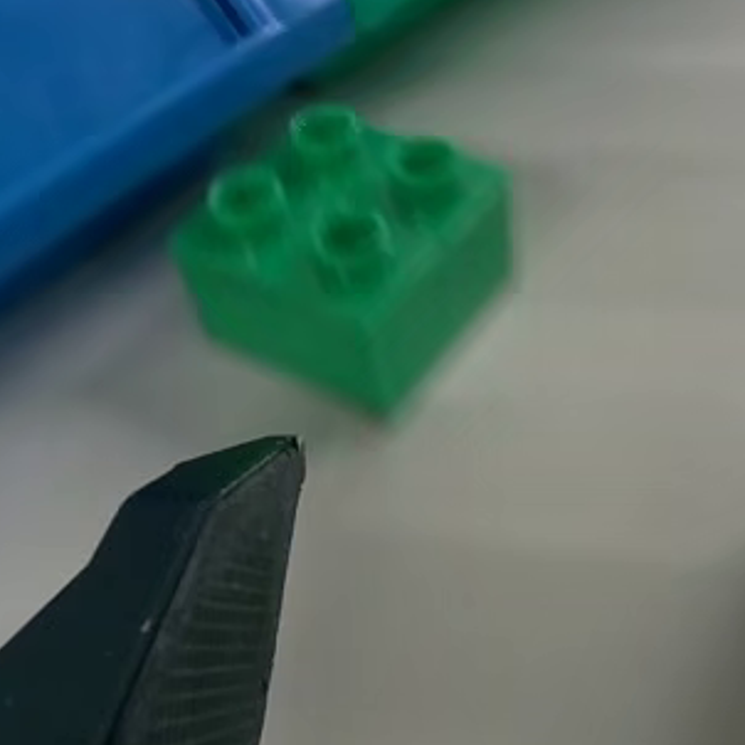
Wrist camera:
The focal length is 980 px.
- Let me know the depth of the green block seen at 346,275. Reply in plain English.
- The distance between the lens and the green block seen at 346,275 is 4.7 inches.
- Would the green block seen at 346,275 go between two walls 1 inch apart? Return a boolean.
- False
